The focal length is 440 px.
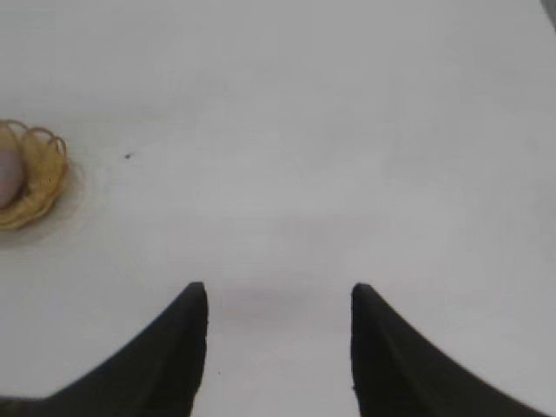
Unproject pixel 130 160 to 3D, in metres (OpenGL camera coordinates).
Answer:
(-0.123, 0.032, -0.368)

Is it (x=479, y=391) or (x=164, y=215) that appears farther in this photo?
(x=164, y=215)

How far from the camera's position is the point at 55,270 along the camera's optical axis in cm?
32.1

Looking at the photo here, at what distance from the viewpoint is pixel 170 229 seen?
13.07 inches

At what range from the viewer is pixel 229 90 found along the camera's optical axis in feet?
1.32

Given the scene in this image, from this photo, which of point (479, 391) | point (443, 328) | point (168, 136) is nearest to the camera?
point (479, 391)

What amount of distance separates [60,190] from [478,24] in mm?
397

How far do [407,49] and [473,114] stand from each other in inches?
3.60

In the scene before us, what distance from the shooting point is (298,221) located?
0.33 m

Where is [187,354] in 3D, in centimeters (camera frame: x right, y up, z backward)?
(-2.1, -3.4, -9.9)

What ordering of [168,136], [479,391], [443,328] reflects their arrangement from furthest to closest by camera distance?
[168,136] > [443,328] > [479,391]

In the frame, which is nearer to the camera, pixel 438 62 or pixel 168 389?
pixel 168 389

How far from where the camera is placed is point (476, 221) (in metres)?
0.32

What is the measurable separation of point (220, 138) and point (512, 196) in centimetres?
23.1

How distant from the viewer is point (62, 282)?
0.32m

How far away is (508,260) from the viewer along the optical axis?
0.31 metres

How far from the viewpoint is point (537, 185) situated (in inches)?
13.18

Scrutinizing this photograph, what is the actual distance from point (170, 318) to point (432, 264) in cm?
24.6

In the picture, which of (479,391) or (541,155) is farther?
(541,155)

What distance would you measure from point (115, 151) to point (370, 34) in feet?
0.85

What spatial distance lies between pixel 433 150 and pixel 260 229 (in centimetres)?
15.1

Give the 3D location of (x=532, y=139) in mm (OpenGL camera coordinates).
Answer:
(198, 47, -355)

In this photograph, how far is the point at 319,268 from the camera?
310mm
